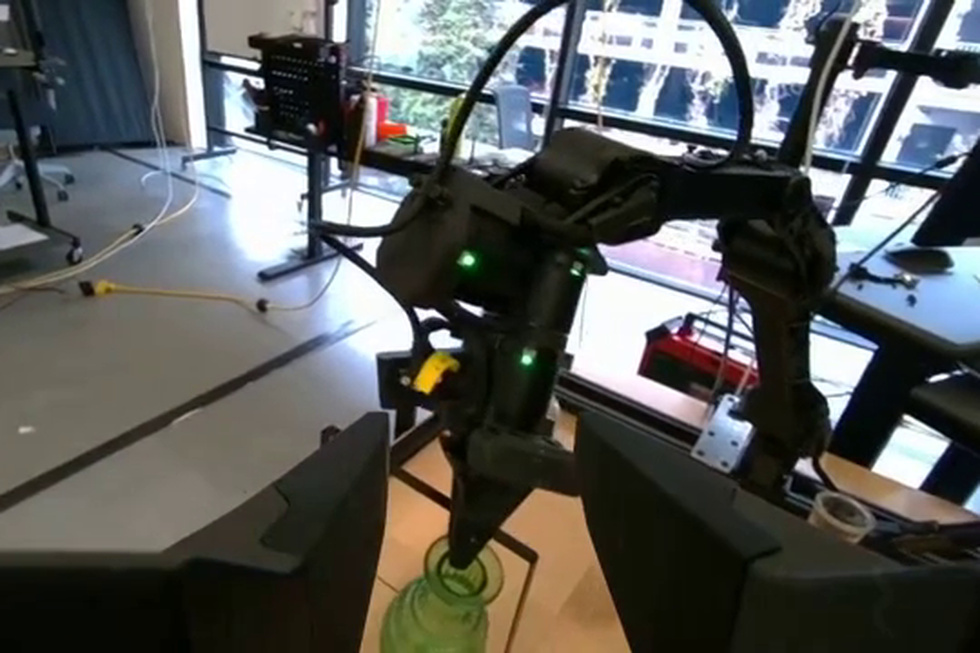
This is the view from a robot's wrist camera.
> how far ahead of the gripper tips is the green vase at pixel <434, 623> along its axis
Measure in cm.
19.2
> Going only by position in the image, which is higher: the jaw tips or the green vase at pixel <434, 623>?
the jaw tips
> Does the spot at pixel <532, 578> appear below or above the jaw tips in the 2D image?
below
